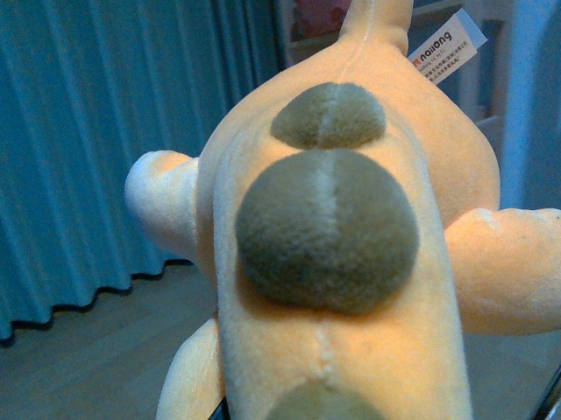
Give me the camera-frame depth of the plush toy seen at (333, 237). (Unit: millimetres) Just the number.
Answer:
73
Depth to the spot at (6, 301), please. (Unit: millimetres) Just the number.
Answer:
1093
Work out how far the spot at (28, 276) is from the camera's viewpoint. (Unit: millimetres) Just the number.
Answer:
1088
